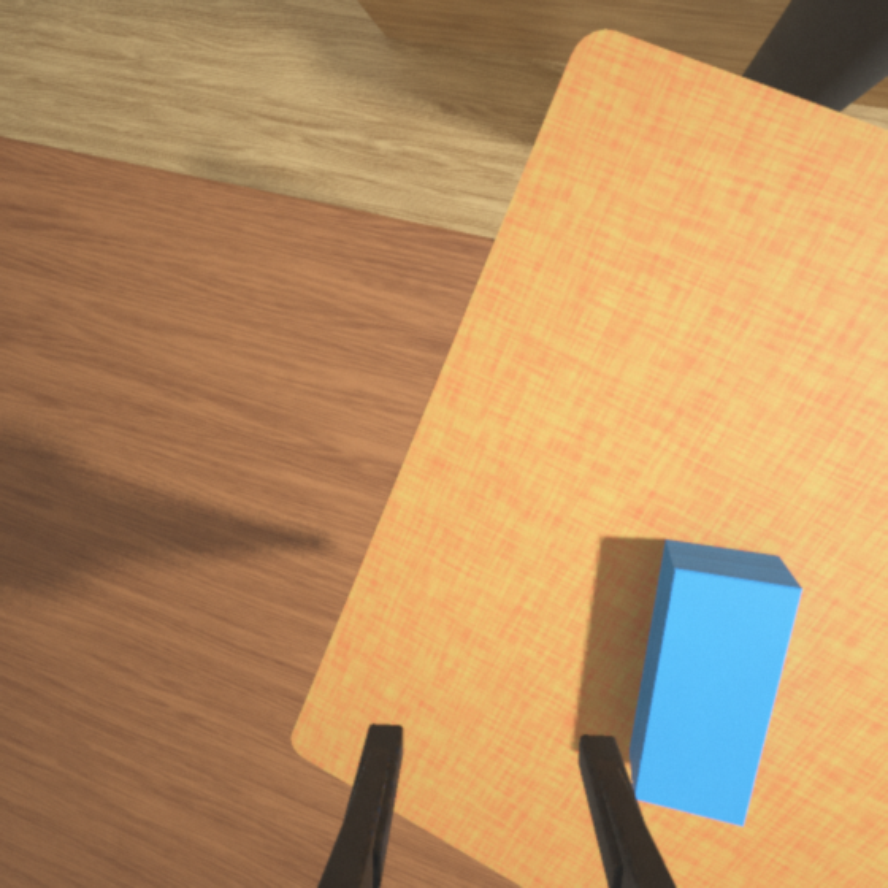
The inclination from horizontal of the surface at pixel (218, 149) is 0 degrees.
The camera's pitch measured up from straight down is 21 degrees.
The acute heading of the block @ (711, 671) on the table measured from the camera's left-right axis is 87 degrees.
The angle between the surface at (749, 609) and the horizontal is 0 degrees.
